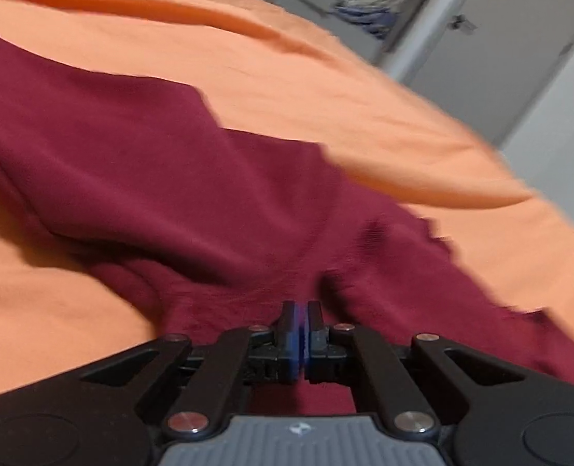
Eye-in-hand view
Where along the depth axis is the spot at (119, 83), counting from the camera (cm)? 21.3 centimetres
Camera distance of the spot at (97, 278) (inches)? 5.8 inches
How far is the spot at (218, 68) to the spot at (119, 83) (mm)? 153 millimetres
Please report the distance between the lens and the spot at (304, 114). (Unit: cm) 35.8 centimetres
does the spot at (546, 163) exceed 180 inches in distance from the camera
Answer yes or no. no
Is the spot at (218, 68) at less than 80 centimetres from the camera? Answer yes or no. yes
